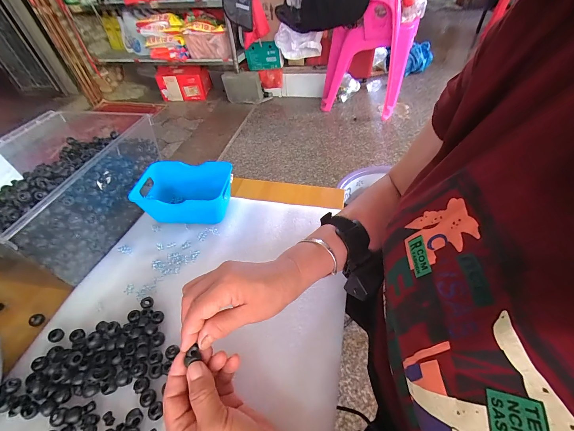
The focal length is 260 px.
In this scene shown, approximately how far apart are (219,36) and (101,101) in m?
1.237

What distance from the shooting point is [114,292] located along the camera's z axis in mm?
370

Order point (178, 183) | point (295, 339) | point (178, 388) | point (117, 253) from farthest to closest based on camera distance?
point (178, 183) → point (117, 253) → point (295, 339) → point (178, 388)

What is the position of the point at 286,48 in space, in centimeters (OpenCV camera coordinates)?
(-0.4, -111.3, 176.1)

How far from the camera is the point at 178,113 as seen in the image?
6.462 feet

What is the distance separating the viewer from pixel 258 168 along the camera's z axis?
142.9 cm

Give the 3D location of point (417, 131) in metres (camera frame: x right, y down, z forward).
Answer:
(0.783, -0.504, 1.580)

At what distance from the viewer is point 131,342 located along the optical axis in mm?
314

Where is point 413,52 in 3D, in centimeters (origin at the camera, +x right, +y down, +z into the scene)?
(97.5, -124.8, 202.7)

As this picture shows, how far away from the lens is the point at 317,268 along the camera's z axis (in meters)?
0.302

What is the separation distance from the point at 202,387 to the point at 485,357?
21.7cm

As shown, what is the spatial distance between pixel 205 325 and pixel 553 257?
0.256 meters

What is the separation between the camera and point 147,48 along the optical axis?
7.039 feet

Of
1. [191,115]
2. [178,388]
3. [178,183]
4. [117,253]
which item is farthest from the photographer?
[191,115]

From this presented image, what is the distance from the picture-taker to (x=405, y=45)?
1422 mm

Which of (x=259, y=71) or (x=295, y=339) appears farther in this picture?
(x=259, y=71)

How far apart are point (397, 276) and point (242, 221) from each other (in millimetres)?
300

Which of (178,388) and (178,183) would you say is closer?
(178,388)

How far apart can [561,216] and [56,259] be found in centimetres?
49.6

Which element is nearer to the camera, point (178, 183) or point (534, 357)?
point (534, 357)

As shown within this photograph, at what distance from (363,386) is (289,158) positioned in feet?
3.669

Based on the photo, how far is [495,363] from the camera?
0.136 m

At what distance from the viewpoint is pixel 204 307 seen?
0.244m
